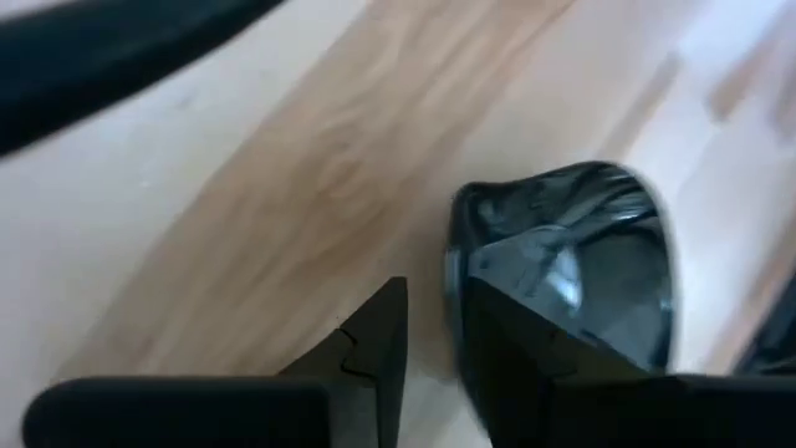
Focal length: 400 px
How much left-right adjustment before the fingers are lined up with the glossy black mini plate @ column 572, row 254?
right 0.039 meters
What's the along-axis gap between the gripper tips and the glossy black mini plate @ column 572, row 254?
0.010 meters
